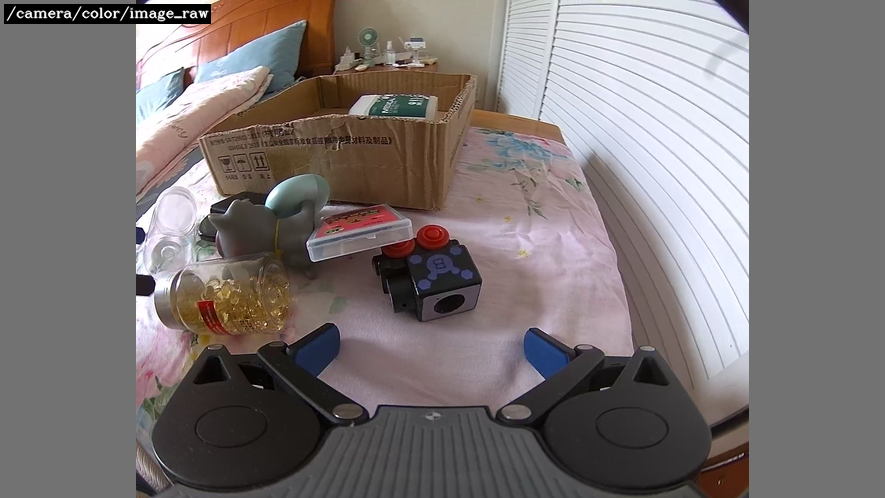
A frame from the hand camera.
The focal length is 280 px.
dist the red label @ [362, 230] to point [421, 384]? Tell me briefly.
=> Best guess: 0.083 m.
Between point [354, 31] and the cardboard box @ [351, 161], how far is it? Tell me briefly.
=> My estimate is 1.436 m.
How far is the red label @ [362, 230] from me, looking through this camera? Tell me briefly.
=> Looks like 0.141 m.
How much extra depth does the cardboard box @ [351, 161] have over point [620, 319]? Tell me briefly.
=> Close to 0.041 m.
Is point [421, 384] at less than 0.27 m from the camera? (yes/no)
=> yes
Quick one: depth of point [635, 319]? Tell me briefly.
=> That's 0.324 m.
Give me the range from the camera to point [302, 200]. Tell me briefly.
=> Roughly 0.178 m.
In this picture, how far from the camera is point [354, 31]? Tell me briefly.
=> I'd estimate 1.054 m.
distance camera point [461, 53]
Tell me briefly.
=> That's 1.183 m.
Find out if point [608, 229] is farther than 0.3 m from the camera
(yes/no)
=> yes
